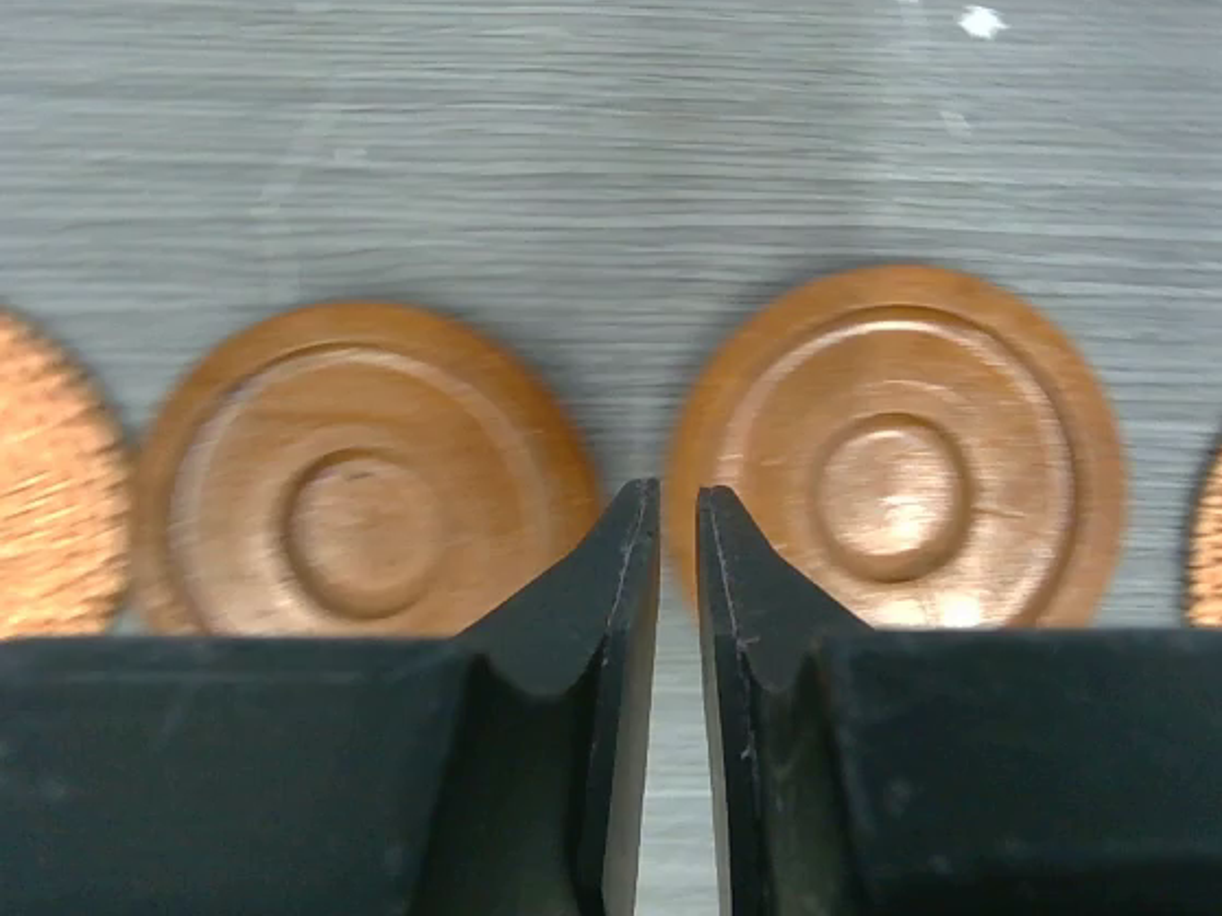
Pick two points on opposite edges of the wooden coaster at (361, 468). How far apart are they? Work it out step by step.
Physical span: about 10.3 cm
Opposite edges: (138, 467), (589, 467)
Span in the image = 589 - 138 = 451 px
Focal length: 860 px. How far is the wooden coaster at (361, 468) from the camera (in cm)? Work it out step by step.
Distance = focal length * physical span / span in the image = 860 * 10.3 / 451 = 19.6 cm
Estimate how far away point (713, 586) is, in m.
0.098
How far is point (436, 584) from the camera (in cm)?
20.0
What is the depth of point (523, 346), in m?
0.205
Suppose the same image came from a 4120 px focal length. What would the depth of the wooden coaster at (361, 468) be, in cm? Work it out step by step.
Distance = focal length * physical span / span in the image = 4120 * 10.3 / 451 = 94.1 cm
